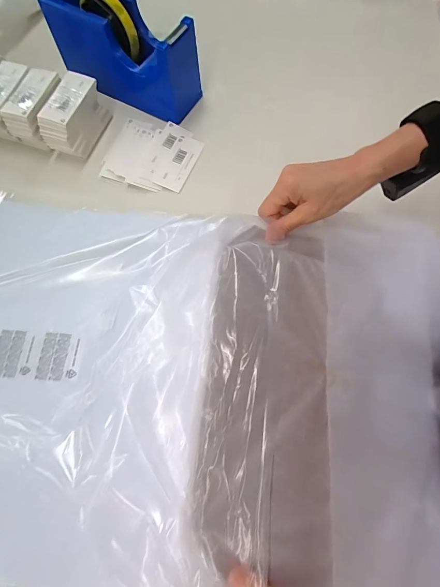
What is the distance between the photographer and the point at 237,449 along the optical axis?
24.4 centimetres

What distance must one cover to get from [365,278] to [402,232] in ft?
0.27

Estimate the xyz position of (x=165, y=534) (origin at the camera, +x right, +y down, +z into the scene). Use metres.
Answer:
(-0.042, 0.187, 0.241)

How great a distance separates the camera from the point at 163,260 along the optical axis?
36.3 centimetres

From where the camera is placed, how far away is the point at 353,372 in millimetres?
281

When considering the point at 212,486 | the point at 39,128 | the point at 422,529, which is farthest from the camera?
the point at 39,128

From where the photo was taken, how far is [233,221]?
1.093 feet

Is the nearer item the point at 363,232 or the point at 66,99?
the point at 363,232

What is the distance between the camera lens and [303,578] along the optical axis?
0.23 meters

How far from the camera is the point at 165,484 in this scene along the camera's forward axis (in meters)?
0.26

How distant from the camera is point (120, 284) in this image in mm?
360

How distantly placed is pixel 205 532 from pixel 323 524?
0.305ft

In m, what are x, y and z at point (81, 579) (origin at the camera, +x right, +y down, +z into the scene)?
(-0.118, 0.244, 0.265)

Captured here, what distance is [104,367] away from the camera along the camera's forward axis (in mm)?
329

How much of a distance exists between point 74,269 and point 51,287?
0.03 m

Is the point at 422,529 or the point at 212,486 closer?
the point at 212,486

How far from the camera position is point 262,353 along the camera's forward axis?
27.0 cm

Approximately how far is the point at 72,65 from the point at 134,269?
359mm

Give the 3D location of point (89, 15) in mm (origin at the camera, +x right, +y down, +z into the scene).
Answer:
(-168, -358, 401)

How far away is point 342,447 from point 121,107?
1.762 ft

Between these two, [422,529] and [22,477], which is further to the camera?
[22,477]

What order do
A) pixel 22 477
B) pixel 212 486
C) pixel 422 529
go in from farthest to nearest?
pixel 22 477, pixel 422 529, pixel 212 486
